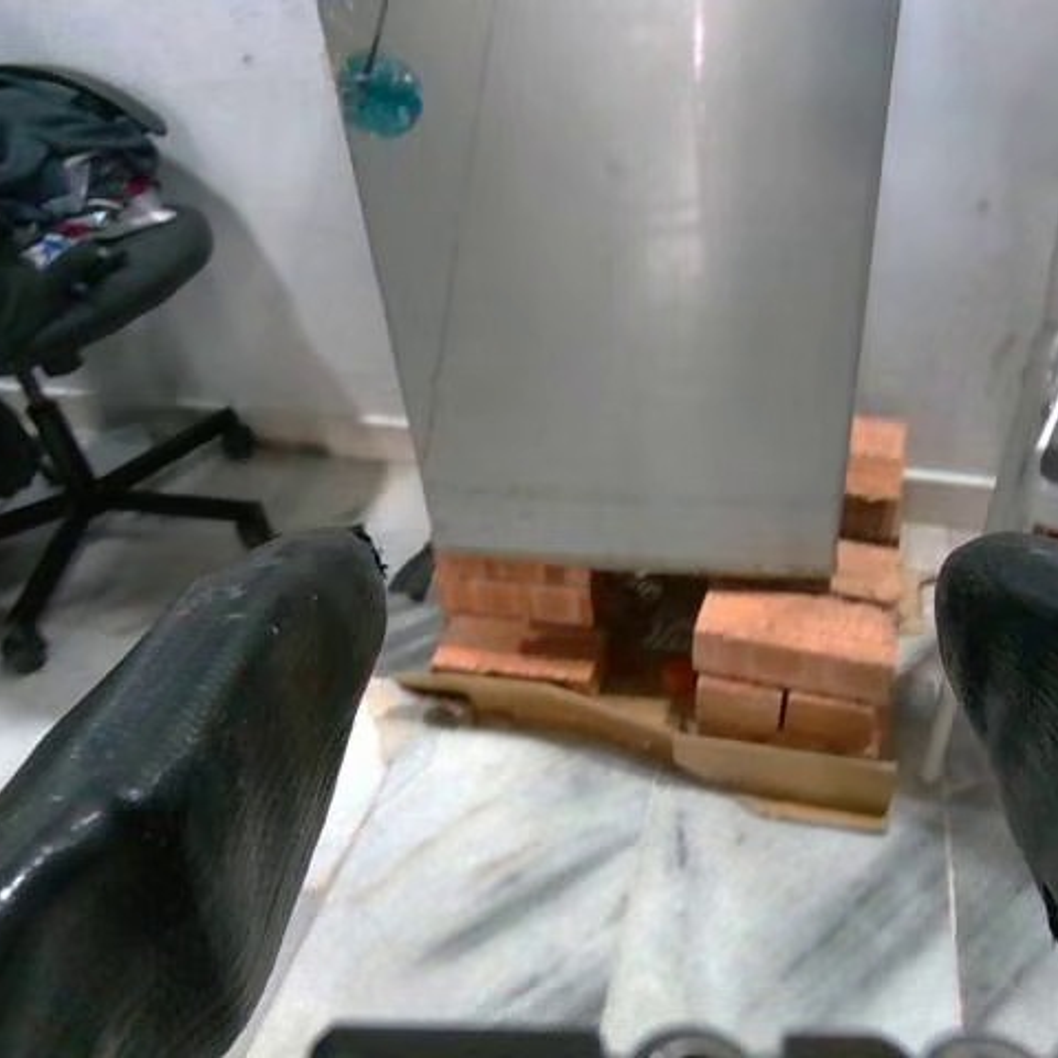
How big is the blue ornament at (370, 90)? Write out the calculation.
True size ≈ 7.2 cm
Edges: (337, 78), (420, 109)
Size in the image = √((420 - 337)² + (109 - 78)²) = 89 px
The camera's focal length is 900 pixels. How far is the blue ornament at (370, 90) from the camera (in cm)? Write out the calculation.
Distance = focal length × true size / size in the image = 900 × 7.2 / 89 = 72.8 cm
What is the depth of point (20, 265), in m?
1.044
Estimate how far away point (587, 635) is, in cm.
111.2
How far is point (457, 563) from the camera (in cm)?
111.6
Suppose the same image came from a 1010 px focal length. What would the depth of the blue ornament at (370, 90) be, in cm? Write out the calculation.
Distance = focal length × true size / size in the image = 1010 × 7.2 / 89 = 81.7 cm
